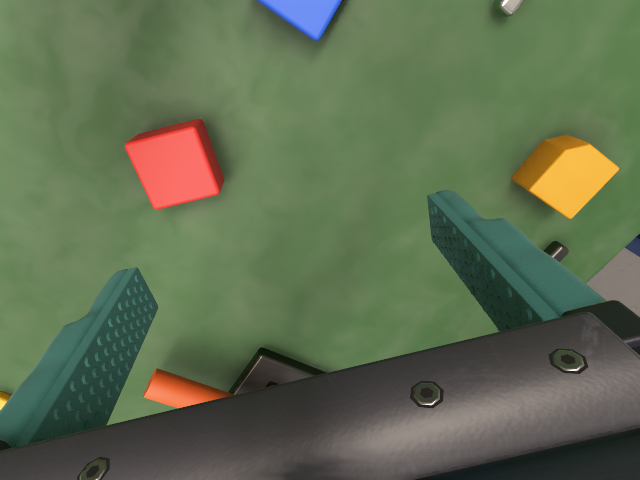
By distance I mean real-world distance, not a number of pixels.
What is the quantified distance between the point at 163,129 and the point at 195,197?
0.167 ft

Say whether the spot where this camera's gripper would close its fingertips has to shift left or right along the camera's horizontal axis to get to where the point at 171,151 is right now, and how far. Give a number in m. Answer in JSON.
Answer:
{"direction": "left", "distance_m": 0.087}

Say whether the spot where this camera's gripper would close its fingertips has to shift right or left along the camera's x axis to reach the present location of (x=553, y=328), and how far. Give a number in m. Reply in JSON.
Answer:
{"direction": "right", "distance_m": 0.049}

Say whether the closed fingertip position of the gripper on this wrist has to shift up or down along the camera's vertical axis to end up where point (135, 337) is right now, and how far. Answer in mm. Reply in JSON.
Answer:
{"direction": "down", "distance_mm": 29}

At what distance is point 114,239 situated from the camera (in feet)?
1.060

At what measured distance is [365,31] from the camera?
10.50 inches

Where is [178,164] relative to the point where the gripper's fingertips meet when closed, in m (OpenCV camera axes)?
(-0.084, -0.056, 0.116)

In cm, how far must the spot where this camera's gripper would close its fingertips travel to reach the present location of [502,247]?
7.7

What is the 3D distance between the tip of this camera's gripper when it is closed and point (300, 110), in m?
0.168

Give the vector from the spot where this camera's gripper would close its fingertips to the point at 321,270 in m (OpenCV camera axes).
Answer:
(0.014, 0.022, 0.202)

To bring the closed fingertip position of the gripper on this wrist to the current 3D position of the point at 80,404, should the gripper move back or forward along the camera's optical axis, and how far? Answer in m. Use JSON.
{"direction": "back", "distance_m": 0.050}

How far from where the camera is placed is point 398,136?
0.303 m

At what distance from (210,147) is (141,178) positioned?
0.052 metres

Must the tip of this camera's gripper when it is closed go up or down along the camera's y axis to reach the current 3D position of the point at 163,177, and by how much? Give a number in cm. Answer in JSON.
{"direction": "up", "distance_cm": 4.8}

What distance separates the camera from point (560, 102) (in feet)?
0.987

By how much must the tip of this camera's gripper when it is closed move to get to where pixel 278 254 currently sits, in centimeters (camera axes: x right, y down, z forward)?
(-2.4, 0.8, 19.1)

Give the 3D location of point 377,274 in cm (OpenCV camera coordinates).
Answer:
(5.3, 3.2, 36.1)

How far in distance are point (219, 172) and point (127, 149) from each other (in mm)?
62

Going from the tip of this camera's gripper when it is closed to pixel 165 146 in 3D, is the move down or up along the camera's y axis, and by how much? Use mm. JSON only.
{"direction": "up", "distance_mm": 67}

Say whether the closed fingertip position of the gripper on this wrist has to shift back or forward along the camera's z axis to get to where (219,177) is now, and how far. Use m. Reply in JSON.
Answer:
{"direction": "forward", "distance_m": 0.138}
